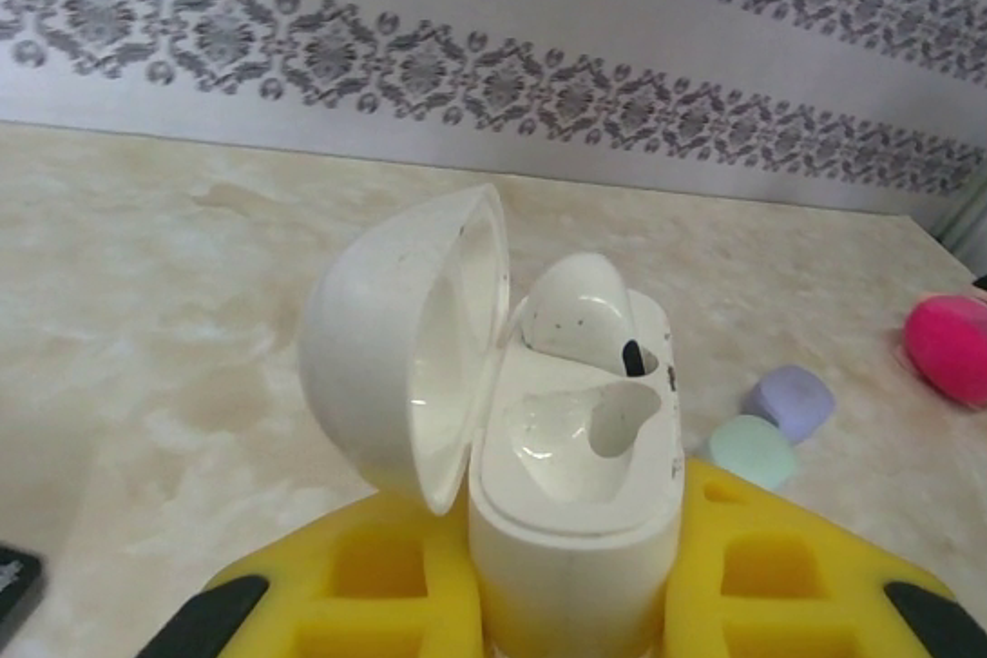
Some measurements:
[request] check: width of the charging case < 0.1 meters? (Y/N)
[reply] Y
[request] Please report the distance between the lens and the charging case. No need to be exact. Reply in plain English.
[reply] That's 0.07 meters.
